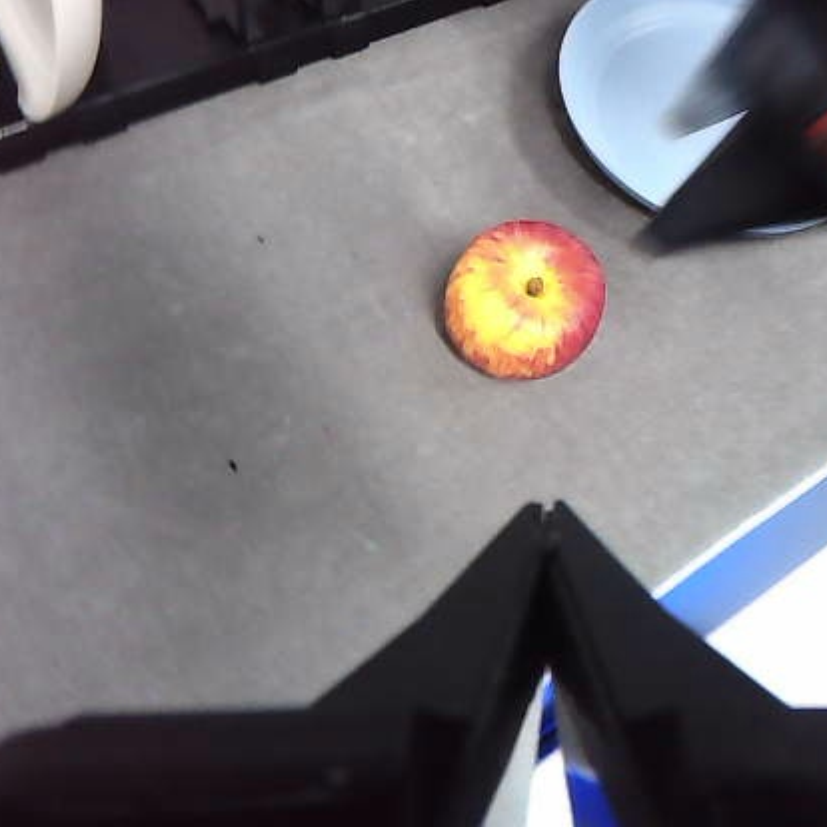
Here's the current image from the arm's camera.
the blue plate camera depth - 0.555 meters
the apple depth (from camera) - 0.435 meters
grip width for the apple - 0.076 meters
